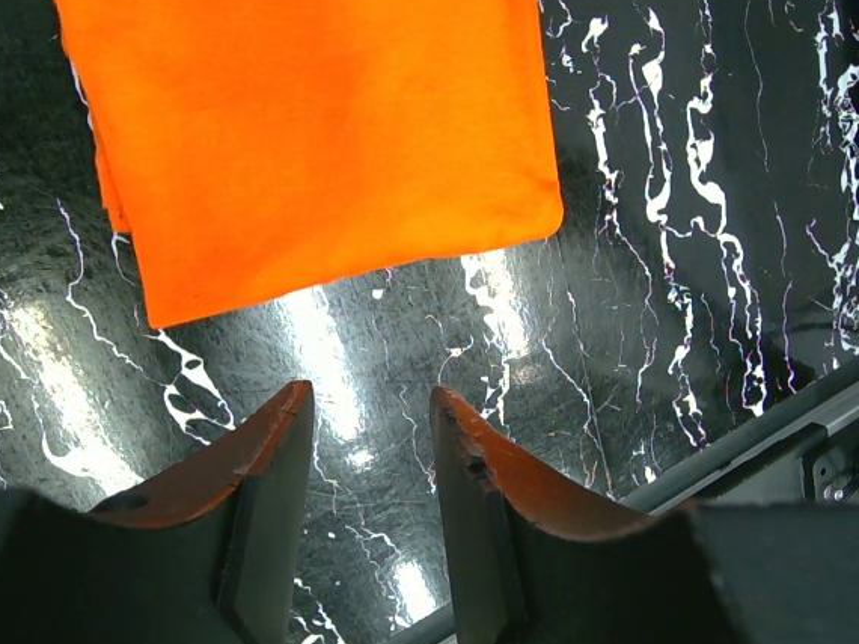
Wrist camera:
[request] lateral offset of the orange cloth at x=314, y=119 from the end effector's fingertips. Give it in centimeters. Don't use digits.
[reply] Left by three centimetres
